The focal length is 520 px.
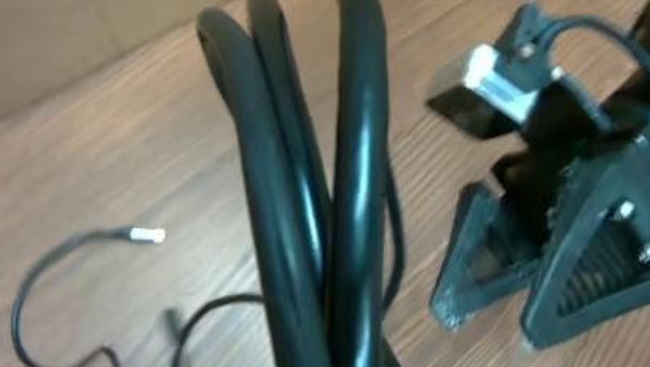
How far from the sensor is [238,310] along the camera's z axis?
18.68 inches

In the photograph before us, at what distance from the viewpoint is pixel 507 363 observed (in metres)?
0.483

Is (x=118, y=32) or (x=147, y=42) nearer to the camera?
(x=118, y=32)

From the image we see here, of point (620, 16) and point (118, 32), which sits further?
point (620, 16)

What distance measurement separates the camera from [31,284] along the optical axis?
0.463 meters

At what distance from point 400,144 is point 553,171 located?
32.7 cm

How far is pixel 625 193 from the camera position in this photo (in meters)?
0.201

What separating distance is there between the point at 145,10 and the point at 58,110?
0.135 metres

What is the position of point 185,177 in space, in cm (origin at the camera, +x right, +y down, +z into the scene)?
(-13.6, -0.6, 52.2)

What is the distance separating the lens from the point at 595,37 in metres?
0.678

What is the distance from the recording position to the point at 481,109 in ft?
0.804

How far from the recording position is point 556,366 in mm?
488

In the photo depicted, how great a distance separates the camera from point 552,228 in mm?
206

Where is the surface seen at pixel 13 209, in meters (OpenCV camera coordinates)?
(-0.282, 0.024, 0.488)

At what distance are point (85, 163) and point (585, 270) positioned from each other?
1.511 ft

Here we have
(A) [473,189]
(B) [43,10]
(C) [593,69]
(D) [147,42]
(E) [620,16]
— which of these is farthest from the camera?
(E) [620,16]

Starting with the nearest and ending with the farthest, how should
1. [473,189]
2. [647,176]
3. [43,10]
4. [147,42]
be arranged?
[647,176] → [473,189] → [43,10] → [147,42]

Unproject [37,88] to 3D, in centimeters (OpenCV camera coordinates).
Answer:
(-28.2, -9.4, 52.6)

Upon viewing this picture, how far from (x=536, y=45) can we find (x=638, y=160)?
70 millimetres

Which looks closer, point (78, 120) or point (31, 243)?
point (31, 243)

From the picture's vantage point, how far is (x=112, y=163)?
20.43 inches

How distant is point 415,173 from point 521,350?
20.6cm

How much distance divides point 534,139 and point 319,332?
0.733 feet
